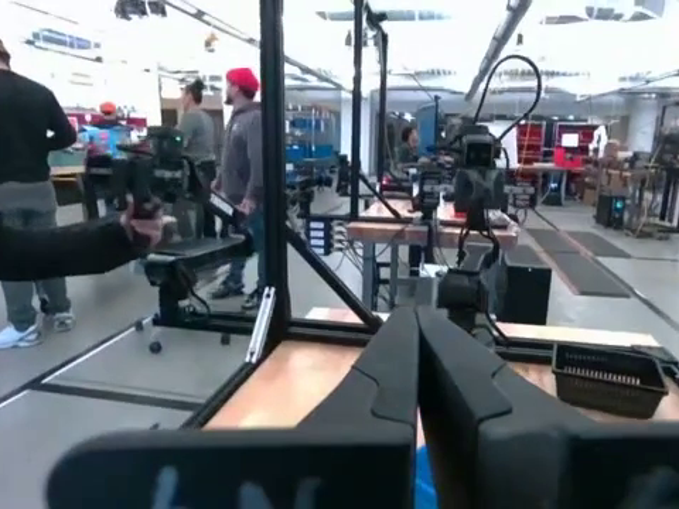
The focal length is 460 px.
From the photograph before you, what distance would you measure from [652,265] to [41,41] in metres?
6.69

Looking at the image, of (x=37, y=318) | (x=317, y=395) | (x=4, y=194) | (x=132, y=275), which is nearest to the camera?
(x=317, y=395)

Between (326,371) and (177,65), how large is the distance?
5.20 metres

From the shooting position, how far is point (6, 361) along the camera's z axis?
259.1cm

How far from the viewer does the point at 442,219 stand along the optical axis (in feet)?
6.96

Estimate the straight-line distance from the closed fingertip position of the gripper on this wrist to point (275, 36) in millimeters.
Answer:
831

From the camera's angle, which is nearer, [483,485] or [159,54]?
[483,485]

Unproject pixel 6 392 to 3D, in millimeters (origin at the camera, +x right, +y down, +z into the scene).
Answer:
(-1586, 660, 2296)

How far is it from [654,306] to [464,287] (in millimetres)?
3438

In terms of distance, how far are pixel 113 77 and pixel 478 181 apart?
5.53 meters

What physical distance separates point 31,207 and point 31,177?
6.07 inches

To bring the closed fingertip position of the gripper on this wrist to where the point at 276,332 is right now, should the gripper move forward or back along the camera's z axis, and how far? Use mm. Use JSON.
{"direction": "forward", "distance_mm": 797}

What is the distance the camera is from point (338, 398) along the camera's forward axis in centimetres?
6.4

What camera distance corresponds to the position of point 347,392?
0.07 meters

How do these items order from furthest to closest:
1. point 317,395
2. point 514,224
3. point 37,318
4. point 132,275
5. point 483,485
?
point 132,275 → point 37,318 → point 514,224 → point 317,395 → point 483,485

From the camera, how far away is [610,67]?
15.810ft

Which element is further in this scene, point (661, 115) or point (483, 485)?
point (661, 115)

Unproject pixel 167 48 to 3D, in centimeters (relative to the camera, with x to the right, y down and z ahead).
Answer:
(-185.7, -224.1, 507.2)

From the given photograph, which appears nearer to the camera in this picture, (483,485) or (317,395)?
(483,485)

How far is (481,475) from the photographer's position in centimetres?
6.2

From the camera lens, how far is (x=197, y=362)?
2616mm

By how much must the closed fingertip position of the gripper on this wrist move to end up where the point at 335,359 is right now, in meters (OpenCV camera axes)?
(-0.024, 0.177, 0.740)

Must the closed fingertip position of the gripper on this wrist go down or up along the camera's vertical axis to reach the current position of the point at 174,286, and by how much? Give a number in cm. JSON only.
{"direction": "down", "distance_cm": 4.8}

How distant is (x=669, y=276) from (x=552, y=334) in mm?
4267

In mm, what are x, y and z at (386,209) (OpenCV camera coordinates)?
(262, -243, 2467)

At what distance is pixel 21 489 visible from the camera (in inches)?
68.18

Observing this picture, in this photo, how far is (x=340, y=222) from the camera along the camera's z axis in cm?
226.9
